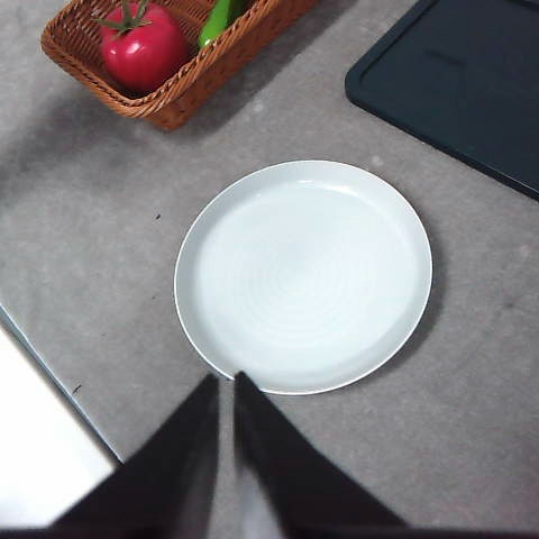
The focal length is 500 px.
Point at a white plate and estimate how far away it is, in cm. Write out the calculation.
Pixel: (303, 266)
Edges: (175, 277), (430, 277)
Span in the image = 430 − 175 = 255 px
Real span ≈ 18.4 cm
Distance = focal length × real span / span in the image = 500 × 18.4 / 255 = 36.1 cm
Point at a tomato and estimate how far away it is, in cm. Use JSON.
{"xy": [144, 47], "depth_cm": 44.6}
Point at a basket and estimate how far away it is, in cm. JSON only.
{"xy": [72, 36], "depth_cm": 52.3}
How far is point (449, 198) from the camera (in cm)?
37.4
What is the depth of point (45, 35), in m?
0.50
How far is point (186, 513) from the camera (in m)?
0.08
